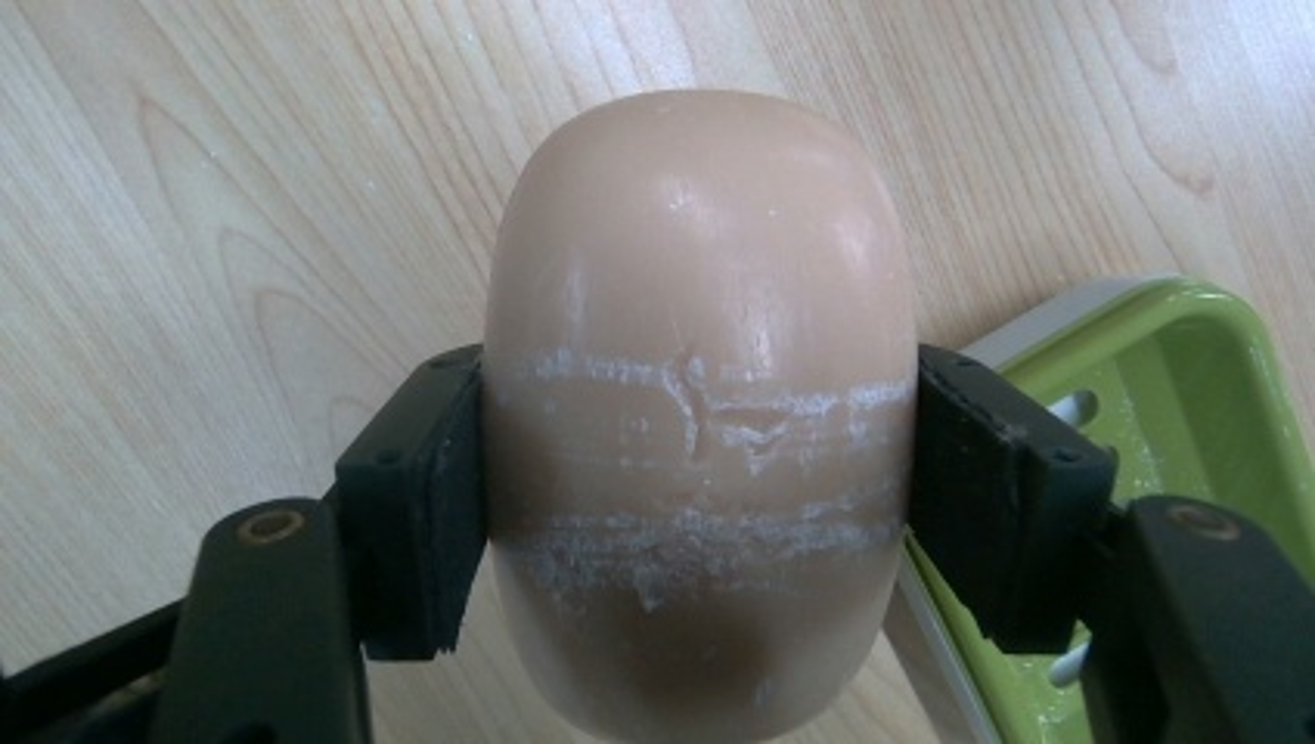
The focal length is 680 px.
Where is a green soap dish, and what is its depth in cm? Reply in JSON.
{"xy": [1198, 404], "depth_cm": 16.8}
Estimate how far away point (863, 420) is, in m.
0.079
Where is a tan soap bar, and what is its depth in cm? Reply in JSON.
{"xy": [699, 348], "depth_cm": 7.3}
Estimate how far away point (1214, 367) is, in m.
0.158
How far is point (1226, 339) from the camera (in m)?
0.152
